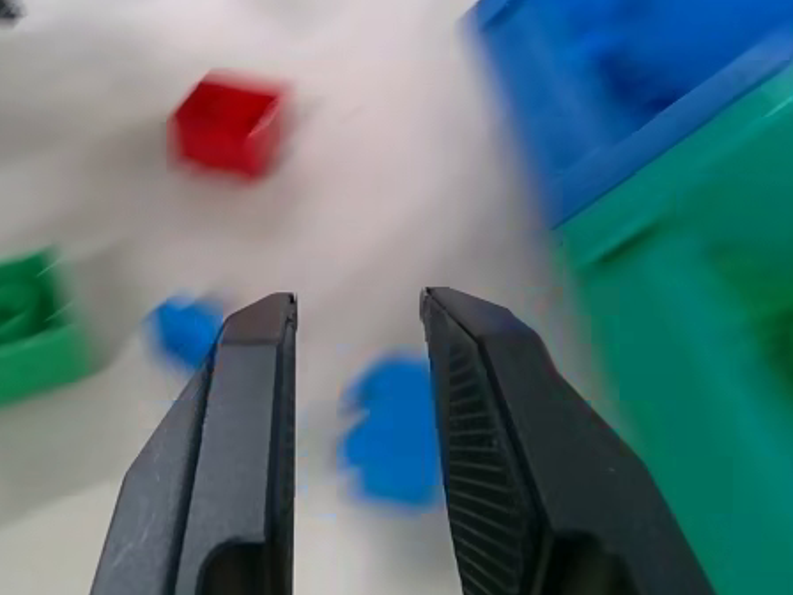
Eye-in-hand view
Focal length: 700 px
the red block seen at (227, 126) measured width ... 35 millimetres.
range to the blue block seen at (616, 32) ... 252 millimetres.
